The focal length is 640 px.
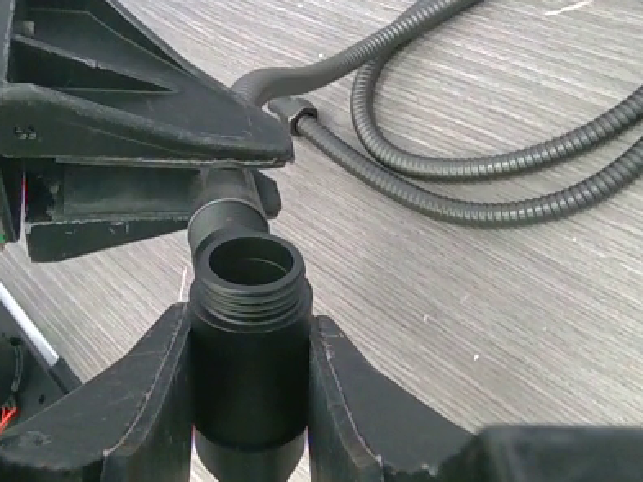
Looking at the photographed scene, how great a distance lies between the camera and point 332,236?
1.295ft

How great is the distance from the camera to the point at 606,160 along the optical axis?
34.2cm

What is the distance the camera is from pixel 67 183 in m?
0.189

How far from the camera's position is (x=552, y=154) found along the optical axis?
0.349 metres

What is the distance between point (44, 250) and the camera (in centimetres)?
19.1

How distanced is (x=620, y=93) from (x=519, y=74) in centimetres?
5.6

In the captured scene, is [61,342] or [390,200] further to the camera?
[61,342]

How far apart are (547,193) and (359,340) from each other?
0.127 metres

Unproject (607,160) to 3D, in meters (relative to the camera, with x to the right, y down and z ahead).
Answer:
(0.146, -0.041, 0.342)

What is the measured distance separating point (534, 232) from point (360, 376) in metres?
0.264

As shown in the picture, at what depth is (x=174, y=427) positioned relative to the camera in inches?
3.16

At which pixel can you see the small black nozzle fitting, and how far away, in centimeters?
[247,374], 11.9 centimeters

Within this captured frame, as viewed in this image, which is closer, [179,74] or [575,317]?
[179,74]

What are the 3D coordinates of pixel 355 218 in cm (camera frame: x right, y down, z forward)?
(2.0, -1.4, 39.2)

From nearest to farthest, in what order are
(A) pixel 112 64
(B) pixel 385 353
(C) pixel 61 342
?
1. (A) pixel 112 64
2. (B) pixel 385 353
3. (C) pixel 61 342

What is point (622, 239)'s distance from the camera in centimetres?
32.7

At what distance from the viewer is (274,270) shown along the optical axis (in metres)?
0.127

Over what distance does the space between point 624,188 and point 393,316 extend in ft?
0.436
